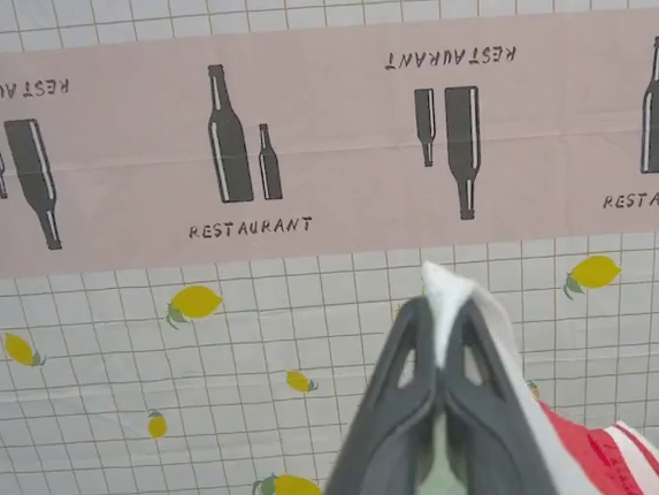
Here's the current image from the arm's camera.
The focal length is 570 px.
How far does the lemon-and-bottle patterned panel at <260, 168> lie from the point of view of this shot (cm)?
79.6
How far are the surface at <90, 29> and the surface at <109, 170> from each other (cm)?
18.0
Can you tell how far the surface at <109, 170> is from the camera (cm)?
81.9
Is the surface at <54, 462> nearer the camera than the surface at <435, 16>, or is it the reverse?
surface at <435, 16>
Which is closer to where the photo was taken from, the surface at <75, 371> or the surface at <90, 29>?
surface at <90, 29>
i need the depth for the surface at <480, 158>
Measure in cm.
76.0
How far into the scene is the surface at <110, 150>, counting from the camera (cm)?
81.1
